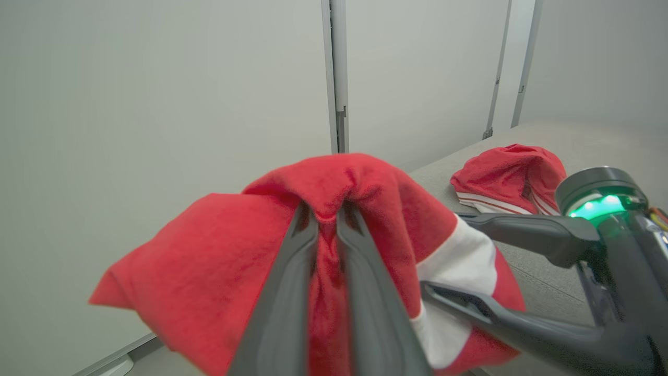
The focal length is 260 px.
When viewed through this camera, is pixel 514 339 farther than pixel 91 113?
No

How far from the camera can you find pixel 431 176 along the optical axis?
625 mm

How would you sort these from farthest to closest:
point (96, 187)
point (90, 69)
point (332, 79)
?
1. point (332, 79)
2. point (96, 187)
3. point (90, 69)

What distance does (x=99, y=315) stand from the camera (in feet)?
1.721

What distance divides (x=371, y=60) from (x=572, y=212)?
748mm

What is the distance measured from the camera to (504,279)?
0.111m

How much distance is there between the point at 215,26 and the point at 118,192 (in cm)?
38.2

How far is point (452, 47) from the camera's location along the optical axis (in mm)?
1017

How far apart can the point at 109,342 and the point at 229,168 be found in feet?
1.587

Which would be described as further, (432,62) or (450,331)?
(432,62)

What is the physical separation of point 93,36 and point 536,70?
5.551 ft

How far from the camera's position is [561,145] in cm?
71.1

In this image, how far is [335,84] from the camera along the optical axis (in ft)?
2.456

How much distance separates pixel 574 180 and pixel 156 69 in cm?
61.2

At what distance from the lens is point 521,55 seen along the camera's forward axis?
128.2 cm

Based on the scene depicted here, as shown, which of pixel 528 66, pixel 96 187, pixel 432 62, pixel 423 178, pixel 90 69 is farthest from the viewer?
pixel 528 66

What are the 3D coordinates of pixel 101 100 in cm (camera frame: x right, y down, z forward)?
(-40.8, -14.0, 42.9)

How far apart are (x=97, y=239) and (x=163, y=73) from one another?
0.353 m

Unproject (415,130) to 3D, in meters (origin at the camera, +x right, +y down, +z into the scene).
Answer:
(0.335, -0.204, 1.047)

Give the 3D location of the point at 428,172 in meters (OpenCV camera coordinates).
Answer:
(0.247, -0.021, 0.664)

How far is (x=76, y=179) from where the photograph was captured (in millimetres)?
440

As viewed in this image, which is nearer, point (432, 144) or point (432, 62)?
point (432, 62)

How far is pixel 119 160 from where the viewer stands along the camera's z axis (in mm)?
472
